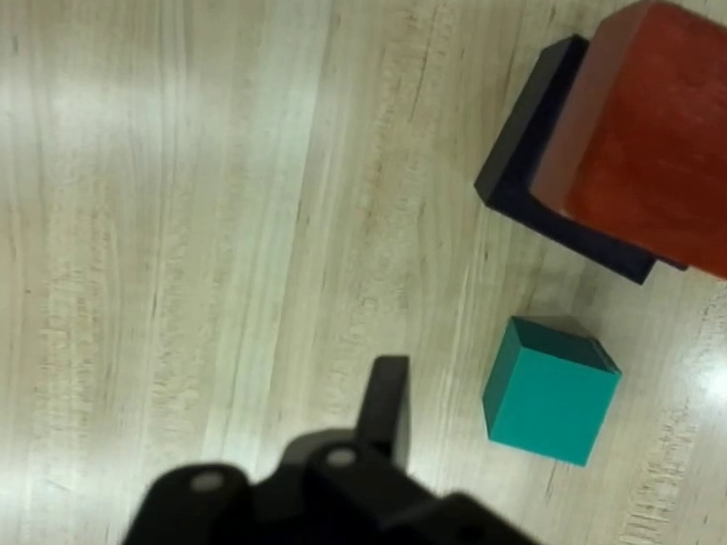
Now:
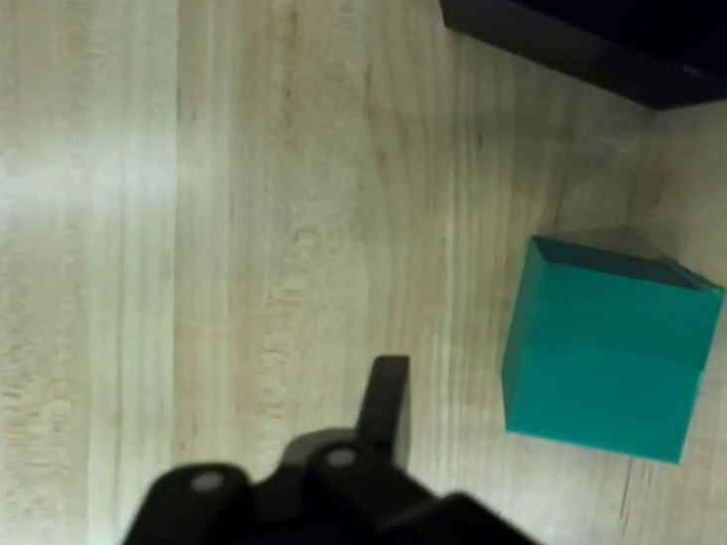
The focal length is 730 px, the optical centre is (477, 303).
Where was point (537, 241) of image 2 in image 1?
[514, 319]
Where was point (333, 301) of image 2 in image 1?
[380, 344]
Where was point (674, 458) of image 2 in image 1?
[583, 463]
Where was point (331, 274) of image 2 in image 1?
[381, 327]
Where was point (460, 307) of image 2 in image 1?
[461, 355]
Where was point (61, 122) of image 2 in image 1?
[220, 216]
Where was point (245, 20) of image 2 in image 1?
[348, 168]
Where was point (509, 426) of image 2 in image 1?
[490, 438]
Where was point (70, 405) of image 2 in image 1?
[198, 393]
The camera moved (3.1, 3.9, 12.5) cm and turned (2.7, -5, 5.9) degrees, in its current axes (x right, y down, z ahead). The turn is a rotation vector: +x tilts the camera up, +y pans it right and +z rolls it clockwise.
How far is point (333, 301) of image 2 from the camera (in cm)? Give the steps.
Match in image 1: (380, 344)
Lens distortion: small
Without the rotation = (380, 344) rotated by (-2.7, 5, -5.9) degrees = (450, 385)
Shift in x = 450 - 333 = 117 px
Pixels from centre = 450 - 477 = -27 px
Depth = (focal length * move right - pixels from centre * move ahead) / shift = (730 * 3.1 - (-27) * 12.5) / 117 = (2263 - (-337.5)) / 117 = 2600.5 / 117 = 22.2 cm
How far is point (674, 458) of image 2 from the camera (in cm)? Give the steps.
Match in image 1: (583, 463)
Lens distortion: small
Without the rotation = (583, 463) rotated by (-2.7, 5, -5.9) degrees = (669, 487)
Shift in y = 487 - 458 = 29 px
Pixels from centre = 487 - 303 = 184 px
Depth = (focal length * move down - pixels from centre * move ahead) / shift = (730 * 3.9 - 184 * 12.5) / 29 = (2847 - 2300) / 29 = 547 / 29 = 18.9 cm
